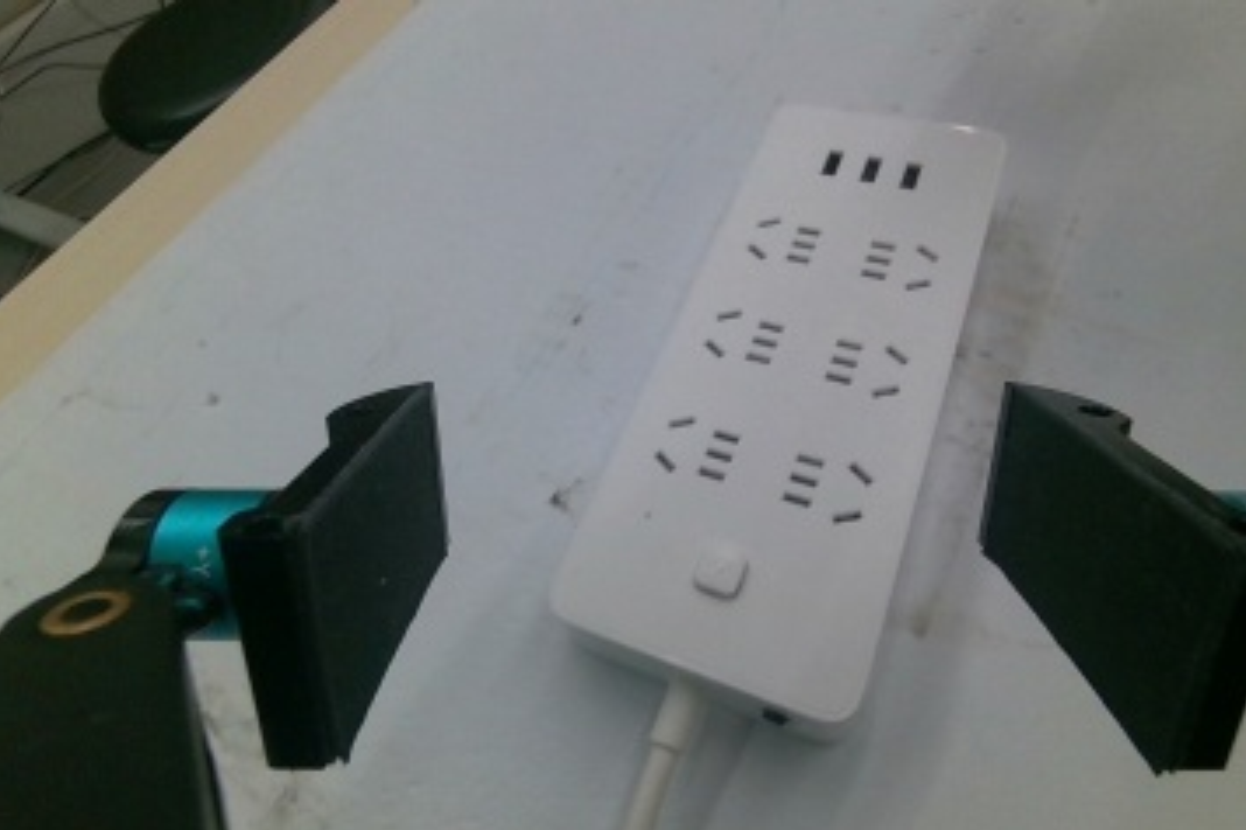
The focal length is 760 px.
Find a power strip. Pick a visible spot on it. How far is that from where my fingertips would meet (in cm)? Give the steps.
Where the fingertips would meet: pixel (712, 470), depth: about 11.4 cm
Power strip: pixel (733, 562), depth: about 20.2 cm
Ahead = object depth - fingertip depth = 20.2 - 11.4 = 8.8 cm
Right of the fingertips: about 1.3 cm
Down from the fingertips: about 3.0 cm
Total distance = sqrt(ahead^2 + right^2 + down^2) = sqrt(8.8^2 + 1.3^2 + 3.0^2) = 9.4 cm
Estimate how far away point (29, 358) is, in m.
0.339
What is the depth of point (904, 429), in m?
0.216
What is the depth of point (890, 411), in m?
0.220
